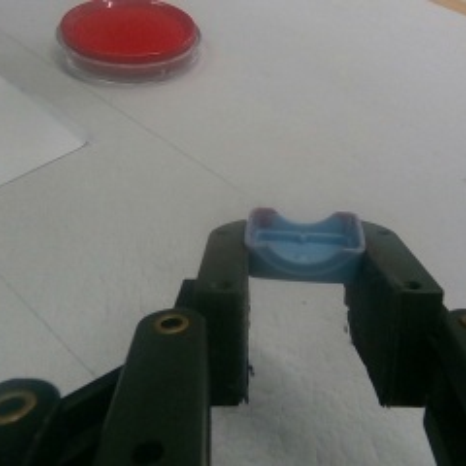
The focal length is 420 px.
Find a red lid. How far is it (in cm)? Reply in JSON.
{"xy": [134, 32], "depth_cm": 23.8}
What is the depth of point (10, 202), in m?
0.166
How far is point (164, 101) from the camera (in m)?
0.222
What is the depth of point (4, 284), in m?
0.142
